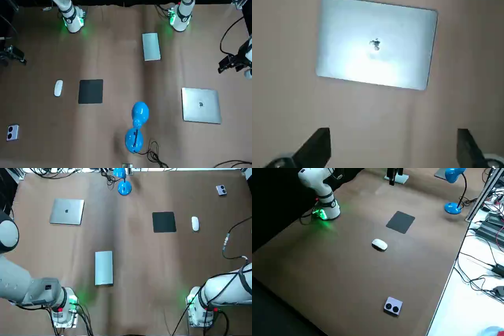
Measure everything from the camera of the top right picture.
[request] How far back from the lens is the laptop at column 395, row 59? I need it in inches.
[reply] 23.0
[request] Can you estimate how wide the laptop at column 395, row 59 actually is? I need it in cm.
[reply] 21.7
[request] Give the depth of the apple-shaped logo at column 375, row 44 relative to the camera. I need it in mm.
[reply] 580
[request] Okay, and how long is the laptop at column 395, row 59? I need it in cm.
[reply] 30.8
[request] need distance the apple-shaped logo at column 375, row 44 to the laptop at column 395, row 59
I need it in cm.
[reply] 6.8
